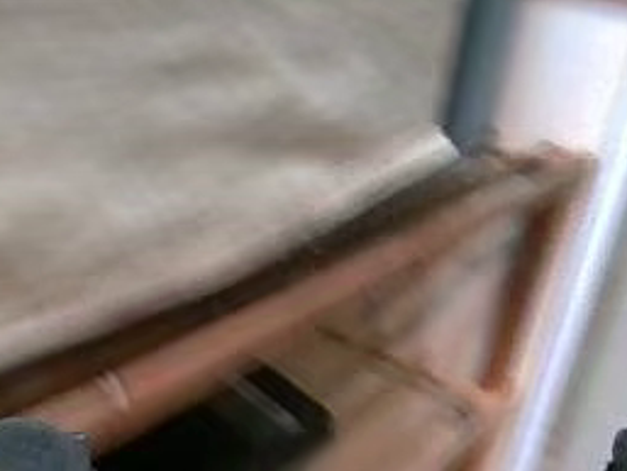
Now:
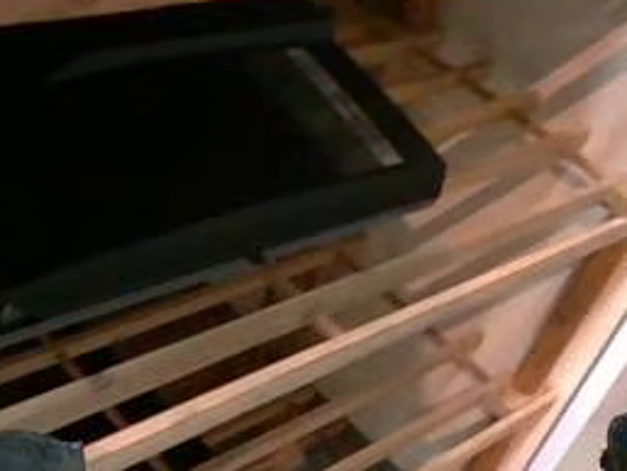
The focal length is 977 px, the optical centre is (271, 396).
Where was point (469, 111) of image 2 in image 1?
[335, 356]
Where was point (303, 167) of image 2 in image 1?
[227, 448]
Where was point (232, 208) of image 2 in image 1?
out of view
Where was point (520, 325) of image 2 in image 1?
out of view
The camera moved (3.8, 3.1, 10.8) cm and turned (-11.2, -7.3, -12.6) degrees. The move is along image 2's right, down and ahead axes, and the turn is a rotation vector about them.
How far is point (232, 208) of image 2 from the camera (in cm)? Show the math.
Match in image 1: out of view, so can't triangulate
Estimated depth ≈ 43.7 cm
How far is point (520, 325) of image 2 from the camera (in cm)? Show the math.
Match in image 1: out of view, so can't triangulate
Estimated depth ≈ 72.7 cm
